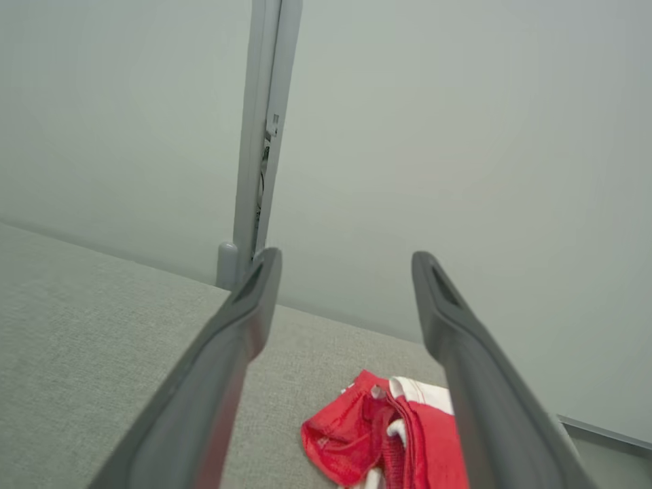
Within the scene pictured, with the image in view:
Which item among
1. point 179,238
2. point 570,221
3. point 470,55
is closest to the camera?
point 470,55

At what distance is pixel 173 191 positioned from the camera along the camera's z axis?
2.028 ft

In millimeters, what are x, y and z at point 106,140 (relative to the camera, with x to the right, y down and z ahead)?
(-378, -179, 589)

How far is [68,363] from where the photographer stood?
10.28 inches

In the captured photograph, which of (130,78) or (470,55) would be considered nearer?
(470,55)

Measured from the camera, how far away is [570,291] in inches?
22.35

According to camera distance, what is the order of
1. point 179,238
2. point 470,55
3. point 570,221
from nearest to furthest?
point 470,55
point 570,221
point 179,238

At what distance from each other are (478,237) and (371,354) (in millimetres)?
320

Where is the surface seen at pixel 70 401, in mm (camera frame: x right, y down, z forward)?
(-177, 109, 237)

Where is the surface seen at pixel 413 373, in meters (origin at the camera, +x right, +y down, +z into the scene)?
(0.091, 0.135, 0.345)

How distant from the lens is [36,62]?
541 mm

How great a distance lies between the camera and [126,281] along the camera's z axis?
35.8 centimetres

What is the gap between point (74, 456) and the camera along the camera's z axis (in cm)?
21.0

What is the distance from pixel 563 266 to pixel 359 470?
52.0cm

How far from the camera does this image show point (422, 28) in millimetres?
425

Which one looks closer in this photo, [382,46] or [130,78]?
[382,46]

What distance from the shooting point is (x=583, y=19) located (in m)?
0.381

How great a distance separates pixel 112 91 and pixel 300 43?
319 millimetres

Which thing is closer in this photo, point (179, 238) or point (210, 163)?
point (210, 163)

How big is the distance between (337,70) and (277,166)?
17.8 centimetres

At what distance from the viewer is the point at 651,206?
1.537ft

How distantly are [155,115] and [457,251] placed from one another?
0.555 metres

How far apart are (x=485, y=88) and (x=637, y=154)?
9.69 inches
